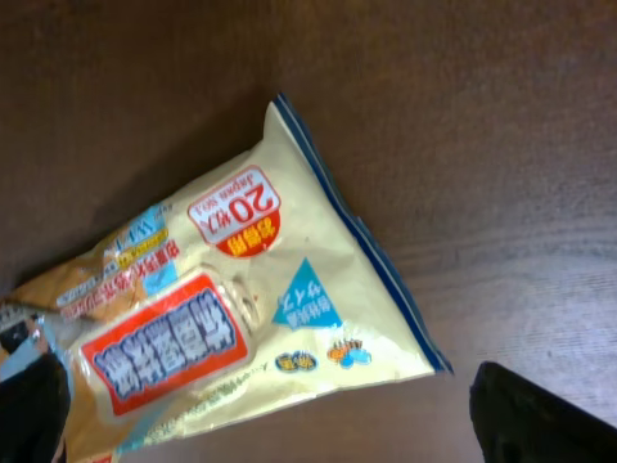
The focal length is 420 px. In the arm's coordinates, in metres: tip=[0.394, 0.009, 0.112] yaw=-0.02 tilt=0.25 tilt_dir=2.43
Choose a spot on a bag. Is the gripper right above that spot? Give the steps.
Bag: pixel (233, 310)
Going straight down, the gripper lands at: (308, 258)
Error right in the image: about -0.032 m
Error up in the image: about -0.026 m
Image right, in the arm's axes = (cos(yaw), sin(yaw)) = (cos(-0.02), sin(-0.02)) = (1.000, -0.020)
Image up, in the arm's axes = (-sin(yaw), cos(yaw)) = (0.020, 1.000)
Move = error right * image right + error up * image up = -0.032 * (1.000, -0.020) + (-0.026) * (0.020, 1.000) = (-0.033, -0.025) m
Target = tip + move = (0.394, 0.009) + (-0.033, -0.025) = (0.361, -0.016) m
Length of the move = sqrt((-0.033)^2 + (-0.025)^2) = 0.041 m
Lined up (within 0.02 m)? 0.041 >= 0.02, so no
